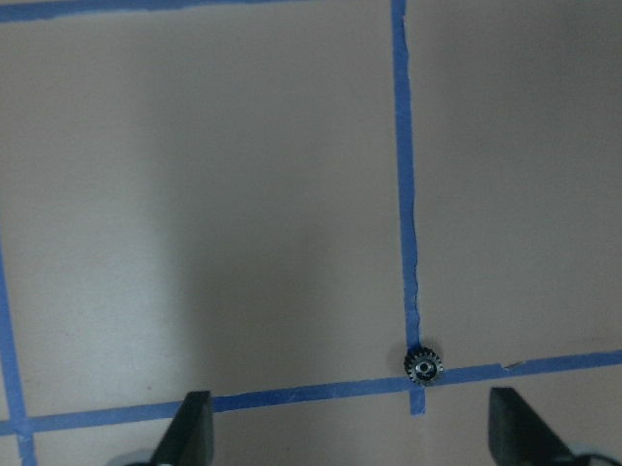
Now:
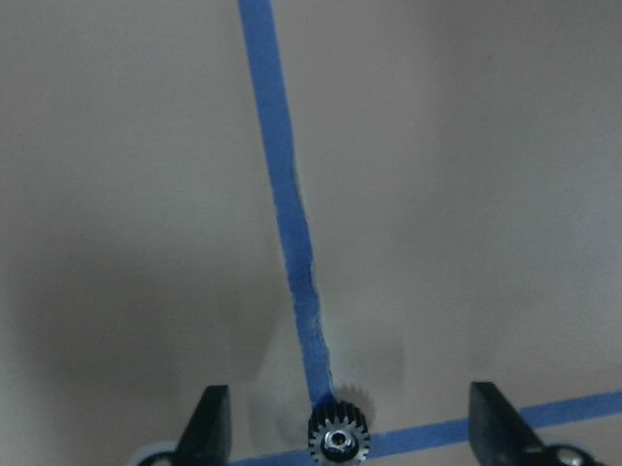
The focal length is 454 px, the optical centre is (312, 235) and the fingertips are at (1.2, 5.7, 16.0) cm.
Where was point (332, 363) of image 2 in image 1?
[421, 324]
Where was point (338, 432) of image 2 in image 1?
[424, 363]
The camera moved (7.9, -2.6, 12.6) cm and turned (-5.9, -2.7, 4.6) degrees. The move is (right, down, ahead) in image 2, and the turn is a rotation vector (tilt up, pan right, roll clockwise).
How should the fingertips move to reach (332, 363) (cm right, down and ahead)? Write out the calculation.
Same point in image 1: (421, 324)
Lens distortion: small
Without the rotation = (421, 324) rotated by (5.9, 2.7, -4.6) degrees = (447, 267)
Disparity in x = 447 - 332 = 115 px
Pixels from centre = 447 - 312 = 135 px
Depth = (focal length × move right - pixels from centre × move ahead) / disparity = (454 × 7.9 - 135 × 12.6) / 115 = (3586.6 - 1701) / 115 = 1885.6 / 115 = 16.4 cm
Right of the camera = (x - centre x) × depth / focal length = (332 - 312) × 16.4 / 454 = 0.7 cm
Down from the camera = (y - centre y) × depth / focal length = (363 - 235) × 16.4 / 454 = 4.6 cm
Offset = (right, down, depth) - fingertips = (0.7, 4.6, 16.4) - (1.2, 5.7, 16.0) = (-0.5, -1.1, 0.4) cm
Is that point where the fingertips would close? maybe
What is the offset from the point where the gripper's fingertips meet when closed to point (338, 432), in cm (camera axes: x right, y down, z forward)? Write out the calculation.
Same point in image 1: (424, 363)
Lens distortion: small
Without the rotation = (424, 363) rotated by (5.9, 2.7, -4.6) degrees = (452, 305)
Disparity in y = 305 - 432 = -127 px
Pixels from centre = 305 - 235 = 70 px
Depth = (focal length × move down - pixels from centre × move ahead) / disparity = (454 × (-2.6) - 70 × 12.6) / (-127) = (-1180.4 - 882) / (-127) = -2062.4 / (-127) = 16.2 cm
Right of the camera = (x - centre x) × depth / focal length = (338 - 312) × 16.2 / 454 = 0.9 cm
Down from the camera = (y - centre y) × depth / focal length = (432 - 235) × 16.2 / 454 = 7.0 cm
Offset = (right, down, depth) - fingertips = (0.9, 7.0, 16.2) - (1.2, 5.7, 16.0) = (-0.3, 1.3, 0.2) cm
Is that point where the fingertips would close? maybe
